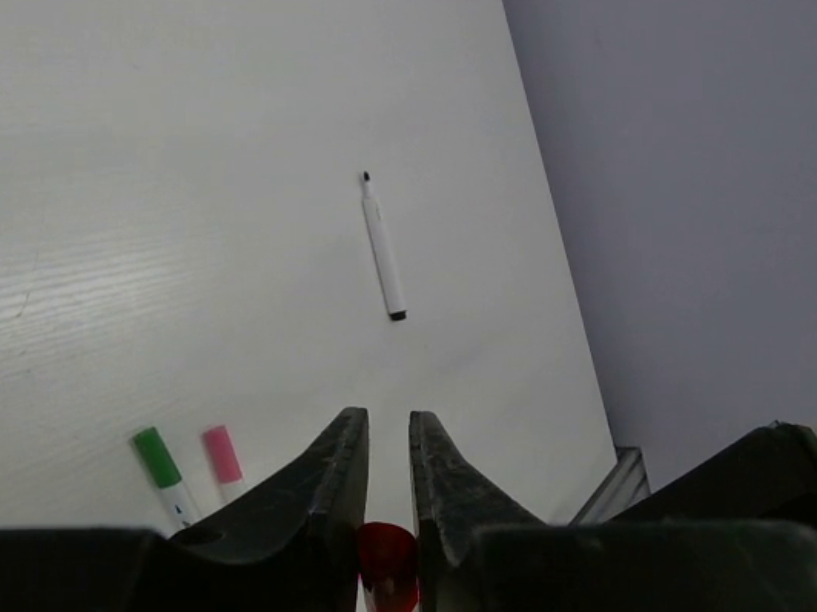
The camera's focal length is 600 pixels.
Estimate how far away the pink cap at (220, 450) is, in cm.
33.2
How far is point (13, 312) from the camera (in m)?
0.26
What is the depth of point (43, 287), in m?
0.27
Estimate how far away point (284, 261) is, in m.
0.38
